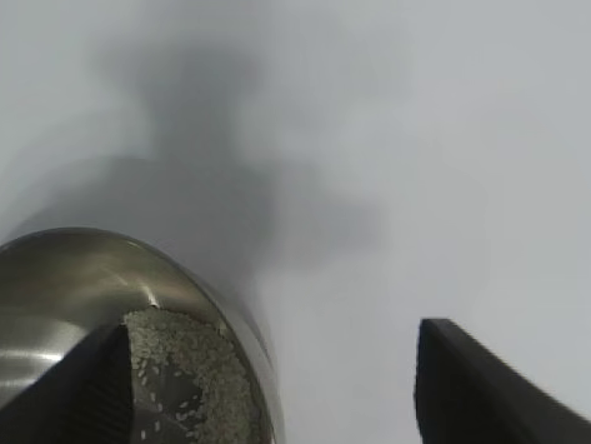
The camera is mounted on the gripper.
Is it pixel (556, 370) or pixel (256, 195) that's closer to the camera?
Pixel (556, 370), I think.
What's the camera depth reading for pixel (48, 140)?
Looks like 16.2 in.
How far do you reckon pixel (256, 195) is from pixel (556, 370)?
I'd say 7.0 in.
